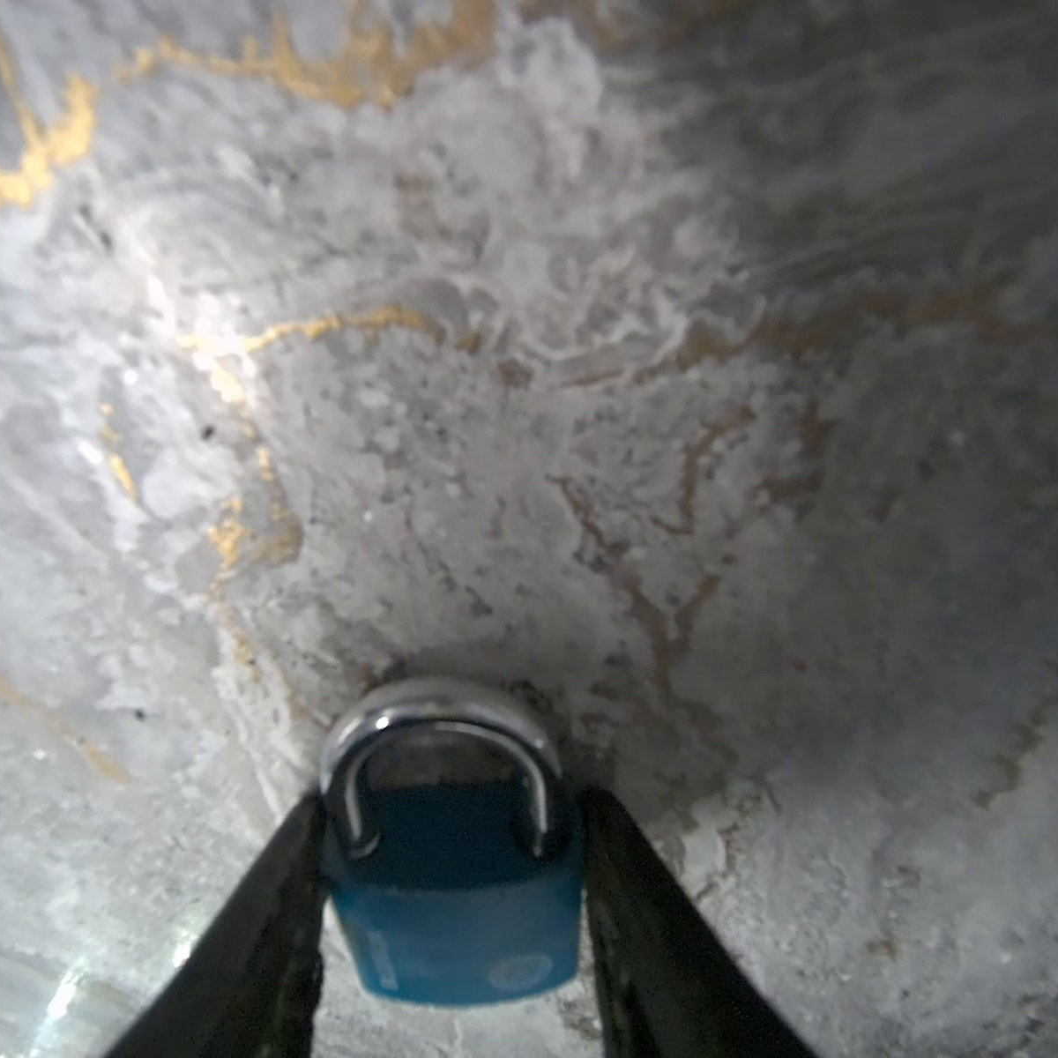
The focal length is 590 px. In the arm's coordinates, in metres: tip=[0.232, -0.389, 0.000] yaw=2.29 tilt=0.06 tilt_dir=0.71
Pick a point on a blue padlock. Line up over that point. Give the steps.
Blue padlock: at (455, 901)
Going straight down, the gripper lands at: (451, 837)
Error right in the image ≈ 0.001 m
Error up in the image ≈ 0.002 m
Image right, in the arm's axes = (cos(yaw), sin(yaw)) = (cos(2.29), sin(2.29)) = (-0.659, 0.752)
Image up, in the arm's axes = (-sin(yaw), cos(yaw)) = (-0.752, -0.659)
Move = error right * image right + error up * image up = 0.001 * (-0.659, 0.752) + 0.002 * (-0.752, -0.659) = (-0.002, -0.001) m
Goal = tip + move = (0.232, -0.389) + (-0.002, -0.001) = (0.230, -0.390) m
Length of the move = sqrt((-0.002)^2 + (-0.001)^2) = 0.002 m
Lined up to begin with (within 0.02 m)? 0.002 < 0.02, so yes
